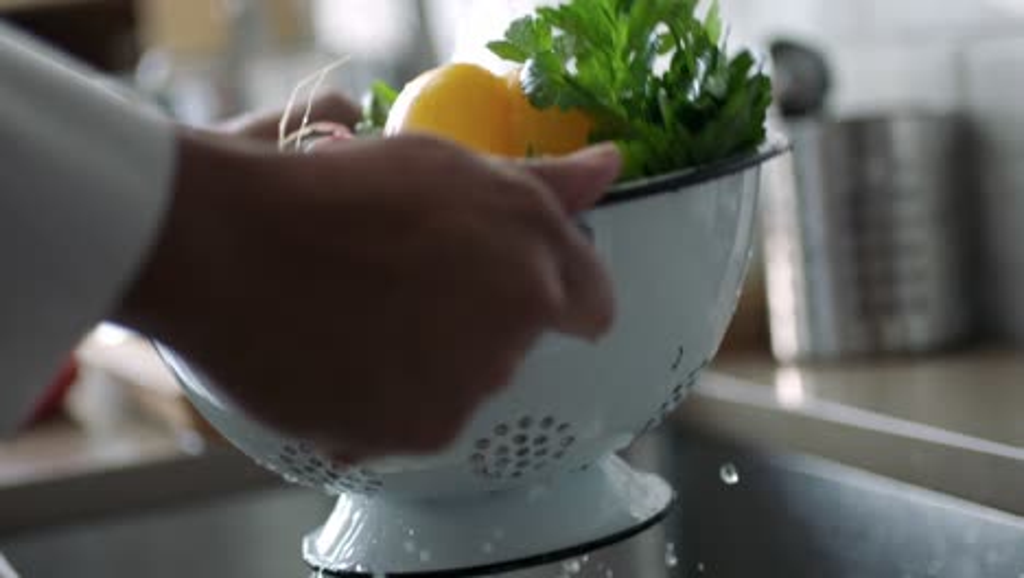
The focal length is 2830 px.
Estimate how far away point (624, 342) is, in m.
1.10
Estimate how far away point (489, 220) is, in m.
0.92
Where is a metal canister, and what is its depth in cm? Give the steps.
Pixel: (869, 237)
Endpoints: (839, 357), (902, 112)
Size in the image = √((902 − 839)² + (357 − 112)²) = 253 px
True size ≈ 17.0 cm
Depth = focal length × true size ÷ size in the image = 2830 × 17.0 ÷ 253 = 190.2 cm
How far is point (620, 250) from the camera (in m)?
1.09
